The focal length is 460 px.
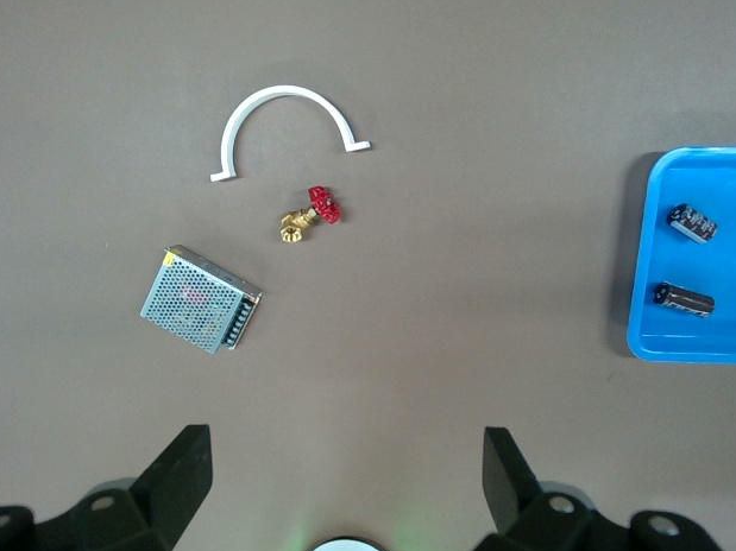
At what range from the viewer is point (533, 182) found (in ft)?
1.864

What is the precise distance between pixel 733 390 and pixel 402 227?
1.644 ft

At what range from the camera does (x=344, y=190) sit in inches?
23.09

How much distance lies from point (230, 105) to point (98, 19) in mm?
185

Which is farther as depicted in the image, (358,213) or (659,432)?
(659,432)

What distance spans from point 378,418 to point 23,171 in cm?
58.2

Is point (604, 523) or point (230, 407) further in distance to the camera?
point (230, 407)

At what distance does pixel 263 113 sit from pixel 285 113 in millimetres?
28

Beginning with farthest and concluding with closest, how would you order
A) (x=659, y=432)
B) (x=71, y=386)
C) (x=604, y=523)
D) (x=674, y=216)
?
(x=71, y=386), (x=659, y=432), (x=674, y=216), (x=604, y=523)

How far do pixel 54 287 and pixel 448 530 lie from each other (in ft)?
2.206

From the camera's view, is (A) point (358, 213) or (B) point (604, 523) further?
(A) point (358, 213)

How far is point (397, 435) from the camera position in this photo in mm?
660

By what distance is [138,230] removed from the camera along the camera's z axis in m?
0.618

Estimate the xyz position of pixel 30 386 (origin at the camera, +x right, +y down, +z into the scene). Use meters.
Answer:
(-0.499, 0.164, 0.683)

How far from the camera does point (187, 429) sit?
0.152 meters

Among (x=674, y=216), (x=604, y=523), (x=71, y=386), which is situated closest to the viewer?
(x=604, y=523)

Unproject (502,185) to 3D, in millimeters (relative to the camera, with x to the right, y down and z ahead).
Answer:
(168, -112, 572)

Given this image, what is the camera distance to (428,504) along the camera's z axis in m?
0.682

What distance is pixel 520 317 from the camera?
1.996ft

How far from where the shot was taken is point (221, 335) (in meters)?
0.611

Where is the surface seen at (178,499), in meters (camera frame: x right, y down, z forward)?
(-0.053, 0.063, 0.128)

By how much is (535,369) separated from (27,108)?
2.447 feet

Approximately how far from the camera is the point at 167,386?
667mm
